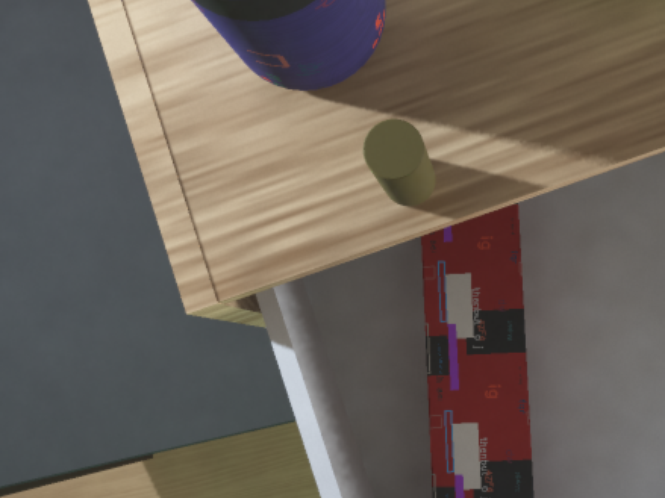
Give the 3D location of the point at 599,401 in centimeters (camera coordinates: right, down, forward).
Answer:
(12.8, 7.4, 57.7)

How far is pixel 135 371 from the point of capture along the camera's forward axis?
3.875 ft

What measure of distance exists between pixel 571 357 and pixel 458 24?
0.625 ft

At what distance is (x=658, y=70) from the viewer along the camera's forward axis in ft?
1.50

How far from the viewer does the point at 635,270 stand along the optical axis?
581 mm

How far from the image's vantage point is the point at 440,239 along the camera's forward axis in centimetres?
55.6

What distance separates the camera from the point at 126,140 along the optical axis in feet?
3.96

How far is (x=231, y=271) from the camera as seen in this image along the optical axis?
474mm

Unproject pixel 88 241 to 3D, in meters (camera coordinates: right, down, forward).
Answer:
(-0.237, -0.008, 1.201)

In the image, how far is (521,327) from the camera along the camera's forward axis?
1.793ft

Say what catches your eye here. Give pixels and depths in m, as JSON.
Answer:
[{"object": "box", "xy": [479, 410], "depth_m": 0.546}, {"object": "cylinder", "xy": [400, 162], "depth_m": 0.400}]

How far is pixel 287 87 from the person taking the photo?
1.534ft
